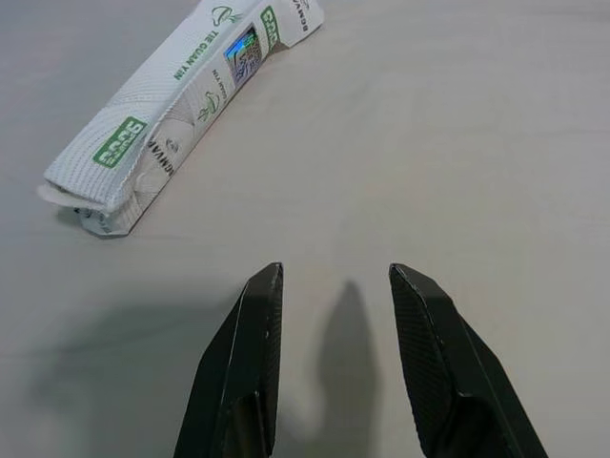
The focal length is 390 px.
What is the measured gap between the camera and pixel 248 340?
0.244ft

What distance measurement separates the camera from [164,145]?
0.160 meters

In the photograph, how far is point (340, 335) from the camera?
0.438 feet

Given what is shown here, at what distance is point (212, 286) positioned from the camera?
0.149 metres

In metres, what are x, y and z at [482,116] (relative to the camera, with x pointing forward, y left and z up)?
(0.185, -0.087, 0.051)

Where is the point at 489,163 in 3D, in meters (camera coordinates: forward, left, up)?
(0.171, -0.083, 0.027)

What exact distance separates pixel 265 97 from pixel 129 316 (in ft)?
0.404

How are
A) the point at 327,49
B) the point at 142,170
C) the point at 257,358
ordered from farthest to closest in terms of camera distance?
the point at 327,49 > the point at 142,170 > the point at 257,358

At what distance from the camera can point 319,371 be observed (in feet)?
0.420

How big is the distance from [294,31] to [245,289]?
169 millimetres

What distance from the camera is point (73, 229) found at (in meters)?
0.169

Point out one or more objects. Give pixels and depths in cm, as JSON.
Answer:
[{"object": "packet", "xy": [182, 114], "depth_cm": 16.4}]

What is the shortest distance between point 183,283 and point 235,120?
3.44 inches

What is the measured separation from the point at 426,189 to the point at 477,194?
0.069ft

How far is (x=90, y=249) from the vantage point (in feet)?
0.536

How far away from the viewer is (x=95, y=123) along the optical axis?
16.0cm

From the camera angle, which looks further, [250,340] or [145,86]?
[145,86]

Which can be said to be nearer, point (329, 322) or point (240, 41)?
point (329, 322)
